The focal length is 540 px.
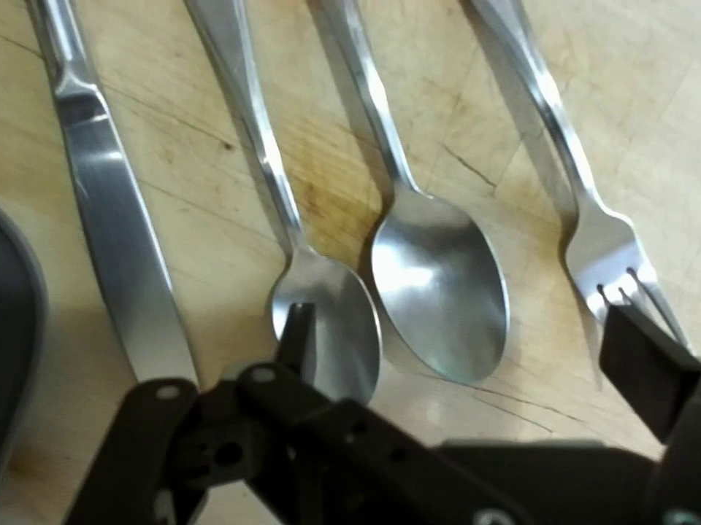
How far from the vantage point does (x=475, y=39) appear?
17.5 centimetres

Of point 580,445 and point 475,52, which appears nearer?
point 580,445

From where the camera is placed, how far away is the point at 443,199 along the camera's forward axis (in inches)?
7.22

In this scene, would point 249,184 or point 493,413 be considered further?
point 493,413

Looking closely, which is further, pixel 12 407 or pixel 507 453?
pixel 12 407

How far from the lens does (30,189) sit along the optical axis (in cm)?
17.6

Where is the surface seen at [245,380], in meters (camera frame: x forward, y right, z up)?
(0.112, -0.022, -0.025)

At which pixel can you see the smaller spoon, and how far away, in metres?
(340, 310), 0.185 metres

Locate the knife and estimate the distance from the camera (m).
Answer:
(120, 226), 0.176 m

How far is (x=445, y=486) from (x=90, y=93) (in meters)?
0.15

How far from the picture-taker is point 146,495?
0.08 meters

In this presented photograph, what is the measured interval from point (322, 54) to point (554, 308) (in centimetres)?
12.1

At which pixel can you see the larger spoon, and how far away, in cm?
[439, 285], 18.0 cm

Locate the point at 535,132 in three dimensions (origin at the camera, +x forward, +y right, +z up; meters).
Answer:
(0.182, 0.063, 0.044)

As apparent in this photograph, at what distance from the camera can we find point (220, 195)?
18.0cm

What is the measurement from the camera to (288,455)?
99 mm

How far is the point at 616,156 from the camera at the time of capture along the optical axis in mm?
185

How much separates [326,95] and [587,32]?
3.49 inches

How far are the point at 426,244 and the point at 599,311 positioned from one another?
70 mm

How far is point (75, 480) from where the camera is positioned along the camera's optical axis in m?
0.20
